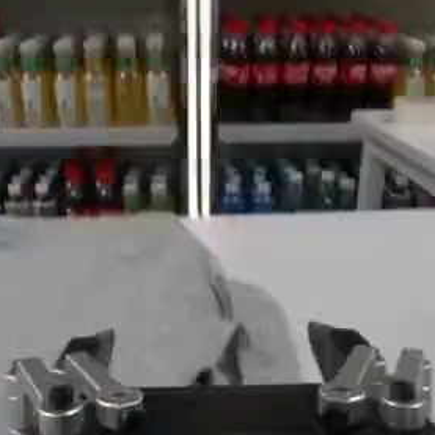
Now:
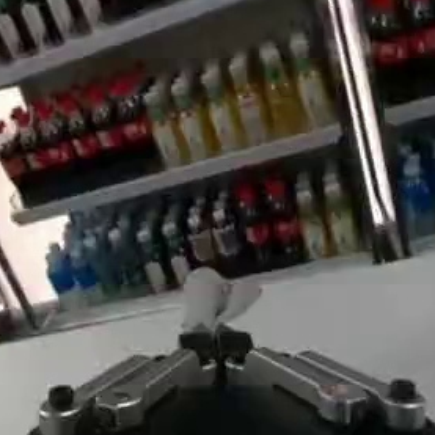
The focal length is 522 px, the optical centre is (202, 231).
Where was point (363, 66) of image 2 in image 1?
[209, 80]
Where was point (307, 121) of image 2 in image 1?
[147, 117]
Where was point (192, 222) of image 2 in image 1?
[12, 189]
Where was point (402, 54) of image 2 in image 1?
[243, 80]
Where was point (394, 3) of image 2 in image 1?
[246, 35]
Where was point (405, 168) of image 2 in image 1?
[227, 185]
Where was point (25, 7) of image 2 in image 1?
out of view
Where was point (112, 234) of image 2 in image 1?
out of view
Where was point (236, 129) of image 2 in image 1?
[78, 106]
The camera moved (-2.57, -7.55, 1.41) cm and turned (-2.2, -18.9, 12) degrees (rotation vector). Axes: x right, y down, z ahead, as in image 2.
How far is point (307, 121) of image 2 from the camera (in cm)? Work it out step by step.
Same point in image 1: (147, 117)
Lens distortion: small
With the camera's turn undone = (147, 117) rotated by (2.2, 18.9, -12) degrees = (295, 90)
Parallax in y = 90 - 121 = -31 px
Pixels from centre = 90 - 231 = -141 px
Depth = (focal length * move down - pixels from centre * move ahead) / parallax = (522 * (-7.55) - (-141) * 1.41) / (-31) = (-3941.1 - (-198.81)) / (-31) = -3742.29 / (-31) = 120.7 cm
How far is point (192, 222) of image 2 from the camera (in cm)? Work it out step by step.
Same point in image 1: (12, 189)
Lens distortion: small
With the camera's turn undone = (12, 189) rotated by (2.2, 18.9, -12) degrees = (184, 193)
Parallax in y = 193 - 222 = -29 px
Pixels from centre = 193 - 231 = -38 px
Depth = (focal length * move down - pixels from centre * move ahead) / parallax = (522 * (-7.55) - (-38) * 1.41) / (-29) = (-3941.1 - (-53.58)) / (-29) = -3887.52 / (-29) = 134.1 cm
